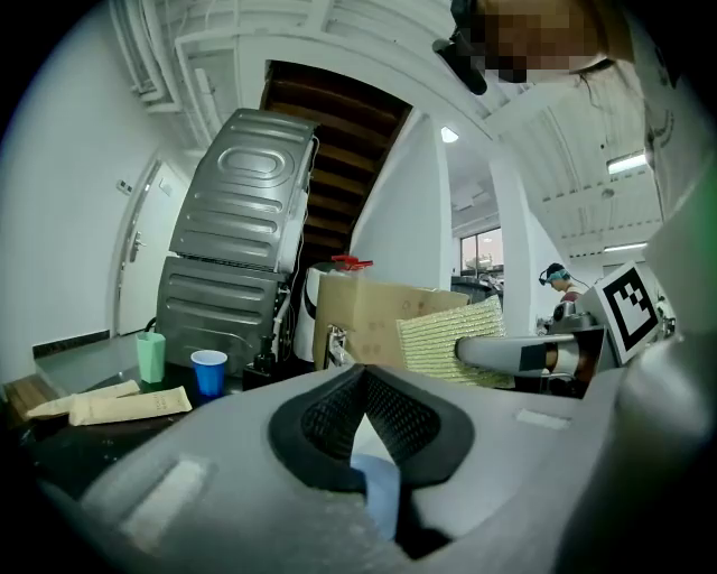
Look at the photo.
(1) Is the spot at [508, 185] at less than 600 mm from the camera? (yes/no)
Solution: No.
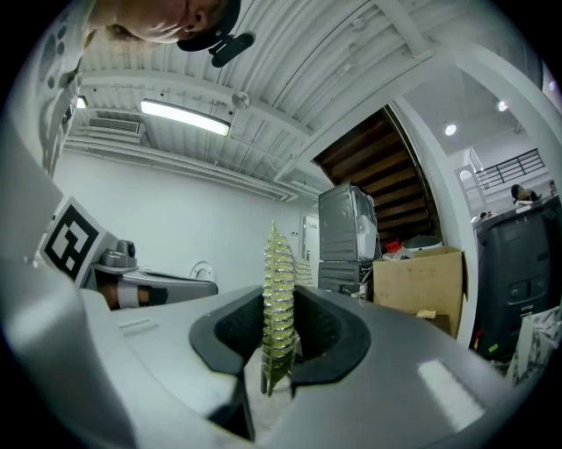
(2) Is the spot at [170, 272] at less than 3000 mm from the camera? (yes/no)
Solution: Yes.
